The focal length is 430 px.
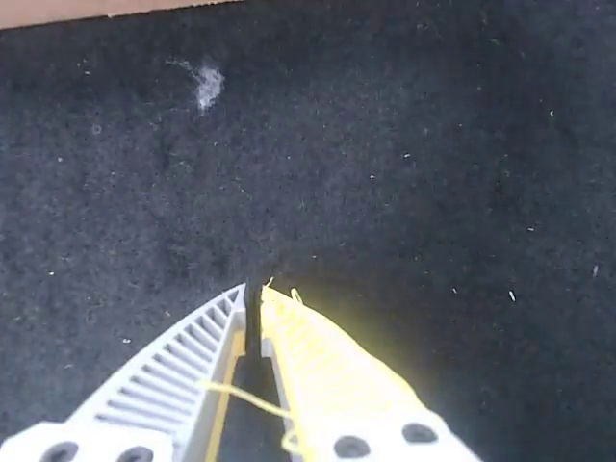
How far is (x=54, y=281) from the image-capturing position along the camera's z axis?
0.473 feet

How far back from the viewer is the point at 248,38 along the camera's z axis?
15.9 cm

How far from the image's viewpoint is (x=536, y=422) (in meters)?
0.14

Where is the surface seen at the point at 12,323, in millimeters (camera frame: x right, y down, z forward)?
(-96, 31, 142)

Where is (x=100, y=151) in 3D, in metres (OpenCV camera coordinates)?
(-0.072, -0.027, 0.153)

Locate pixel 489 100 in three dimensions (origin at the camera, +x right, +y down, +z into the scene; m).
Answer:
(0.066, -0.047, 0.159)

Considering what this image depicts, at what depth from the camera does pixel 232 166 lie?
0.15 m

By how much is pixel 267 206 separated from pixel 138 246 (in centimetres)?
4.5

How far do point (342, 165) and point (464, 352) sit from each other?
0.241 feet

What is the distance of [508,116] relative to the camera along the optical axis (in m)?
0.16

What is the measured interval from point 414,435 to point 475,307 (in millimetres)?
76

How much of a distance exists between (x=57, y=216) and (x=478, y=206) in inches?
5.59

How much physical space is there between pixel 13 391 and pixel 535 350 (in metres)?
0.17

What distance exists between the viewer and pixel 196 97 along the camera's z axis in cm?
15.5

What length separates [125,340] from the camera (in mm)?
139

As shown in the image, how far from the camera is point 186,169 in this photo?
150mm

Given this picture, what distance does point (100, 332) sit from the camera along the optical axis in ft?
0.46

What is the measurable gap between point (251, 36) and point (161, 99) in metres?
0.04
